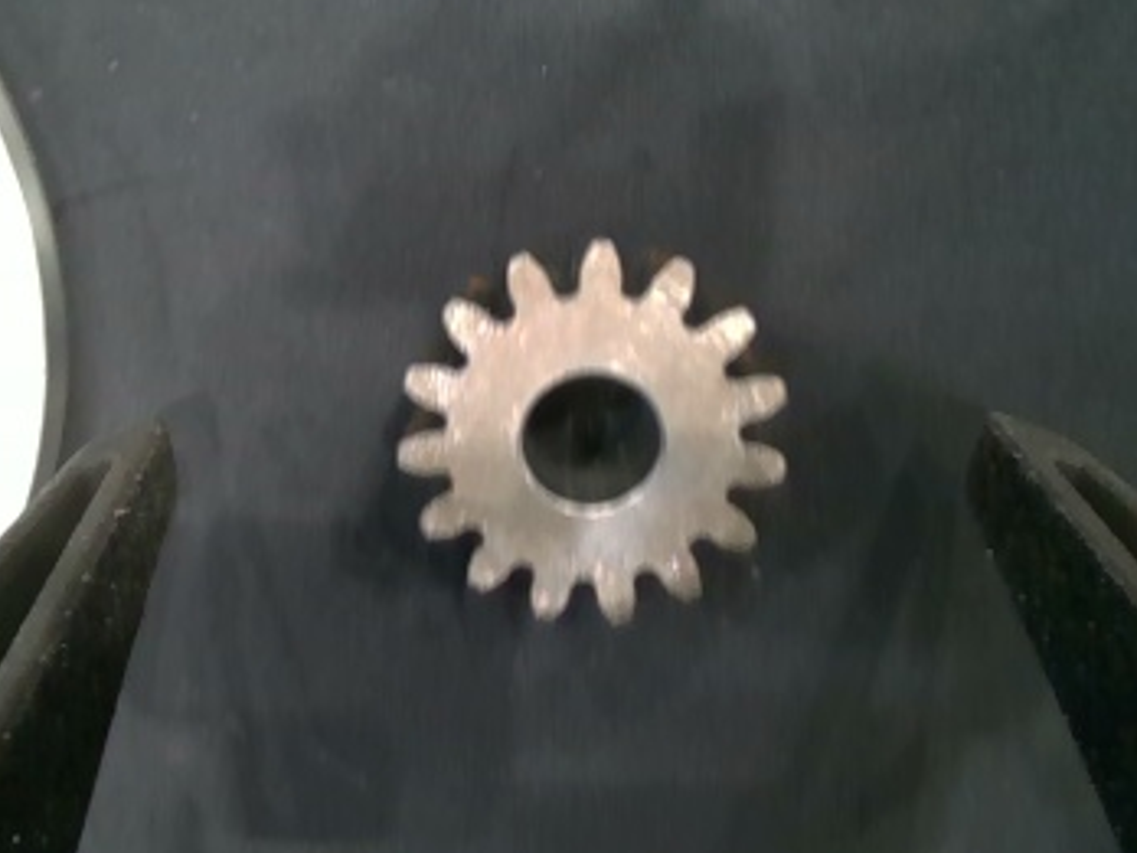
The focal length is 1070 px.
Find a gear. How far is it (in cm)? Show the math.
Location: (609, 338)
Edge pixels: (587, 578), (602, 242)
Size in the image = sqrt((602 - 587)^2 + (578 - 242)^2) = 336 px
Actual size ≈ 3.7 cm
Distance from the camera = focal length * actual size / size in the image = 1070 * 3.7 / 336 = 11.8 cm
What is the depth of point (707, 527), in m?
0.117
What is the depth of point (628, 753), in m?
0.154
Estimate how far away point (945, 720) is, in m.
0.149
